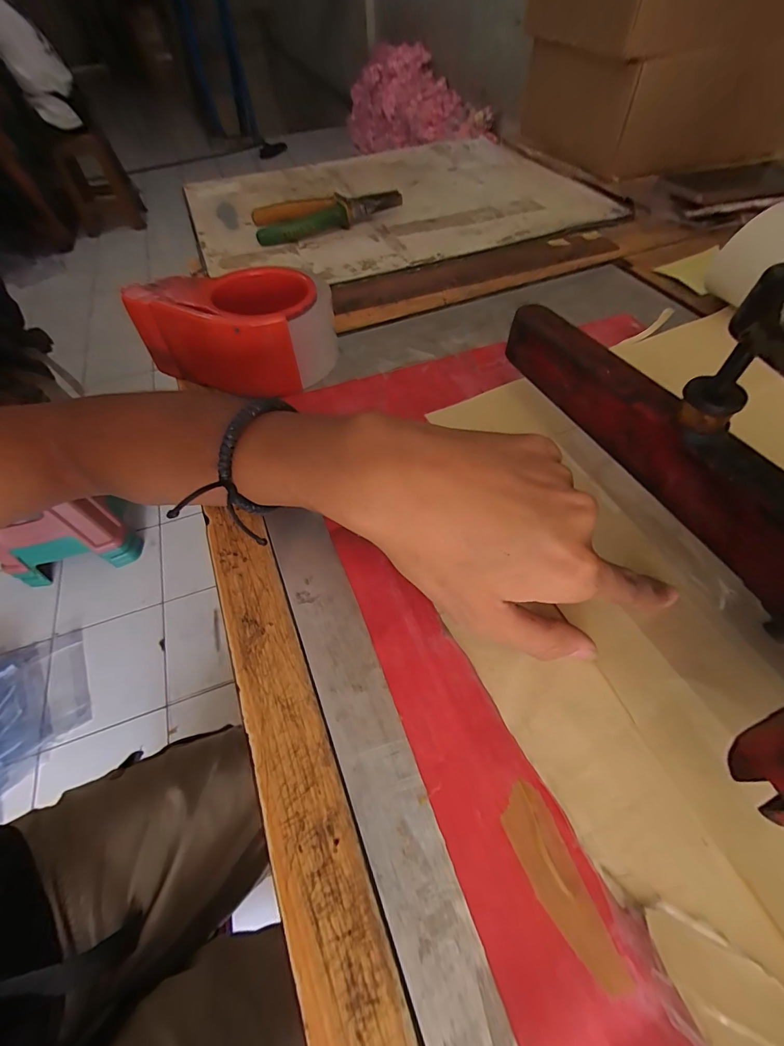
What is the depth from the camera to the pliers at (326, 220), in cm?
47.6
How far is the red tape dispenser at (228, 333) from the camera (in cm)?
30.9
